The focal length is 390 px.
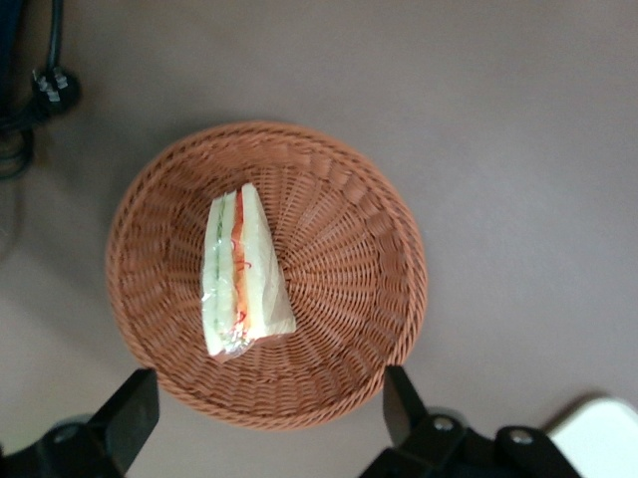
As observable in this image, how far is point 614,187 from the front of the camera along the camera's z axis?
0.37 metres

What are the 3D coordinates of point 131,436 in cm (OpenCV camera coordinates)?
(-6.0, 6.1, 12.1)

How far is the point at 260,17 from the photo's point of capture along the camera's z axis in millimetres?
357

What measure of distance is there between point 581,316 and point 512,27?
11.58 inches

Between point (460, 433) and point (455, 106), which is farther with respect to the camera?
point (455, 106)

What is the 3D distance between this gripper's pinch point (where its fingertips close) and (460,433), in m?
0.08

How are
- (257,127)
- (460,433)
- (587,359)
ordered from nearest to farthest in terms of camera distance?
1. (460,433)
2. (257,127)
3. (587,359)

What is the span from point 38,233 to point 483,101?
475 mm

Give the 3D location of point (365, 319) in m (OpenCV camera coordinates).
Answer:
(0.044, 0.077, 0.395)

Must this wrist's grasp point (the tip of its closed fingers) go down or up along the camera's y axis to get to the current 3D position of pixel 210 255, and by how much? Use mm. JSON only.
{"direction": "up", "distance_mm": 43}

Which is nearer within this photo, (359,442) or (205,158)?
(205,158)

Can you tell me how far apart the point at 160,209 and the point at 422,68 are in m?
0.28

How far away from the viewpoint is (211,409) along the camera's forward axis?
38.3 cm

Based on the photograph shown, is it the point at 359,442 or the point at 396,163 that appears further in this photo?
the point at 359,442

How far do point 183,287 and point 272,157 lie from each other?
166 millimetres

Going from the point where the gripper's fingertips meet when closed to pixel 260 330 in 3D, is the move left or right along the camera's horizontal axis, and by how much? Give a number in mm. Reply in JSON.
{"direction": "left", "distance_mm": 35}

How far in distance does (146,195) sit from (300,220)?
0.14 meters

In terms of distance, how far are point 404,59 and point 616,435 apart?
1.508 feet

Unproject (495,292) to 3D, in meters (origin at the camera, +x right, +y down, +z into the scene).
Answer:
(0.181, 0.050, 0.400)

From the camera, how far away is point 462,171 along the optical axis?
1.236 ft

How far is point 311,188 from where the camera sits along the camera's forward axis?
37.6 centimetres

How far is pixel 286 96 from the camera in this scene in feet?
1.22

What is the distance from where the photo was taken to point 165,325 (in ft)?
1.32

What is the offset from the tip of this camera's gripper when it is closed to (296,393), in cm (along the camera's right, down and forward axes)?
(-1.4, 10.2, 23.5)

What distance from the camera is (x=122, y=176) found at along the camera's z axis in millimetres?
394

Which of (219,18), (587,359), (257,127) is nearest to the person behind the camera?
(257,127)

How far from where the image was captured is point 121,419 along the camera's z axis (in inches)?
4.50
